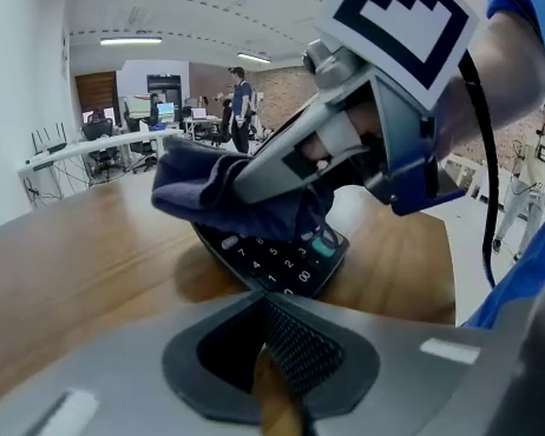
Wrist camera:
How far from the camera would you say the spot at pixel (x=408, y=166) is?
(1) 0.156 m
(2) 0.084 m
(2) 0.084 m

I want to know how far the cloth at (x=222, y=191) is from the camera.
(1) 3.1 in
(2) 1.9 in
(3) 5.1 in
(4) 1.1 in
(3) 5.1 in

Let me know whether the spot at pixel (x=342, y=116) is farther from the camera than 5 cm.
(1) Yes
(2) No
(1) Yes

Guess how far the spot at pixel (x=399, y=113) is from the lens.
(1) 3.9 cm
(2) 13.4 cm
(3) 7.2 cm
(3) 7.2 cm

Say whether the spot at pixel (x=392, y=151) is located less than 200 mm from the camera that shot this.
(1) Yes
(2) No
(1) Yes

